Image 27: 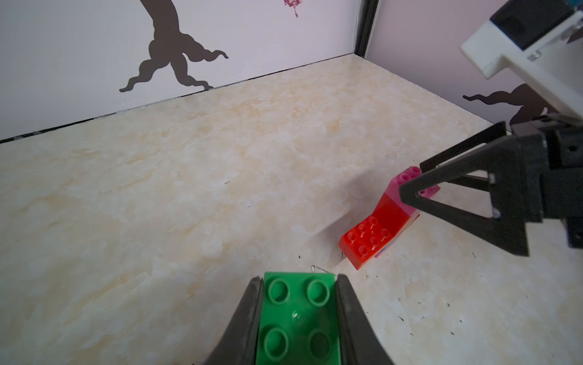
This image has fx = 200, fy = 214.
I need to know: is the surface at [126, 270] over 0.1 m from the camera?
yes

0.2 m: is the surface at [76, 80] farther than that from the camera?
yes

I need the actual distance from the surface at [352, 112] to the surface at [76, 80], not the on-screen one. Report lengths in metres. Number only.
0.567

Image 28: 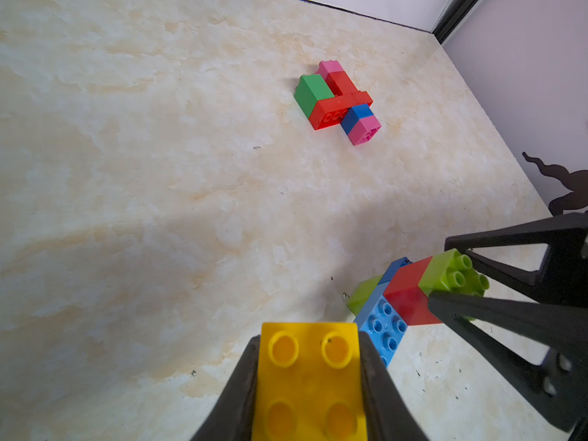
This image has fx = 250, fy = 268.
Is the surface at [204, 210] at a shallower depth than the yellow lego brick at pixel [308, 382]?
no

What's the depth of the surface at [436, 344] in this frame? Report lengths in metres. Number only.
0.270

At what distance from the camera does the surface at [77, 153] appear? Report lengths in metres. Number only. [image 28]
0.213

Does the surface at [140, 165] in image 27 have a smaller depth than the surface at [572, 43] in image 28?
yes

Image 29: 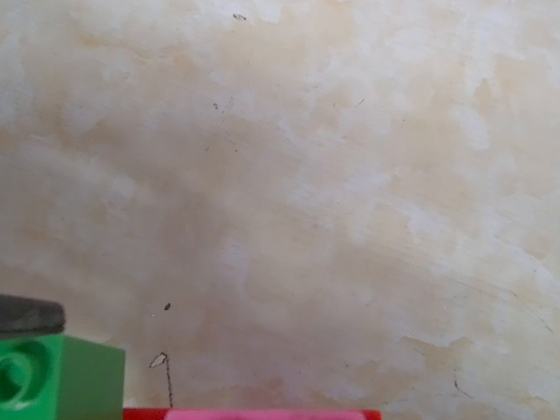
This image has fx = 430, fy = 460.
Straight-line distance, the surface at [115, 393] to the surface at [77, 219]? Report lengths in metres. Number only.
0.121

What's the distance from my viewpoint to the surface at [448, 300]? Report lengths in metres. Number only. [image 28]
0.148

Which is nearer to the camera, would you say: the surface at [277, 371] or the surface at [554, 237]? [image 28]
surface at [277, 371]

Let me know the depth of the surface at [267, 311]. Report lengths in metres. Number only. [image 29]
0.189

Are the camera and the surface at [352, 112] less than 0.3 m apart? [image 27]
no

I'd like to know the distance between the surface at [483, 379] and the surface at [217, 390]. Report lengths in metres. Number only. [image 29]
0.109

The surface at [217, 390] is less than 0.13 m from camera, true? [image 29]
no

